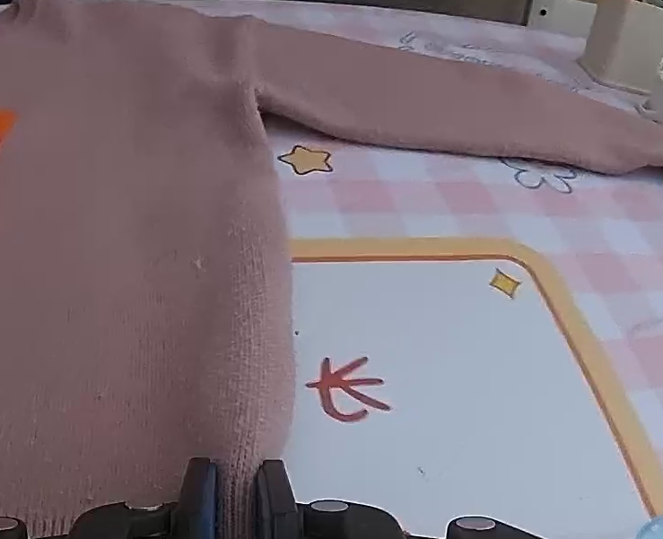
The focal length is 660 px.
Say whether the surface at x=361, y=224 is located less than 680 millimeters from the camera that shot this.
Yes.
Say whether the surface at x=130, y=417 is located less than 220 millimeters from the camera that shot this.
Yes.
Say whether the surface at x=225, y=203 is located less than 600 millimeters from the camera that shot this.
Yes.
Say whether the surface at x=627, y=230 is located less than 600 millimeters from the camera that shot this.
Yes.
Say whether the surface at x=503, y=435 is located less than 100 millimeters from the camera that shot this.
No.
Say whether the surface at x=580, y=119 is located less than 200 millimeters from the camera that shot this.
No.
